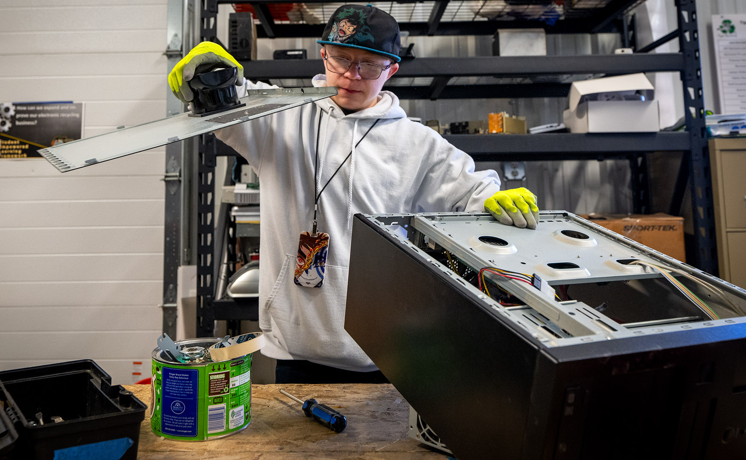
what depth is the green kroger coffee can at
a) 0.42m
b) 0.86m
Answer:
b)
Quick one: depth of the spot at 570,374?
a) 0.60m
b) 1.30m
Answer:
a)
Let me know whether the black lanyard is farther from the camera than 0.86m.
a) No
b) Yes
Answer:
b)
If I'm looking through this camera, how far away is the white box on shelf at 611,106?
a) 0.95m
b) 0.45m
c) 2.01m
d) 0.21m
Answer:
c)
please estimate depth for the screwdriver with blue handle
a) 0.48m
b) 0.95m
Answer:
b)
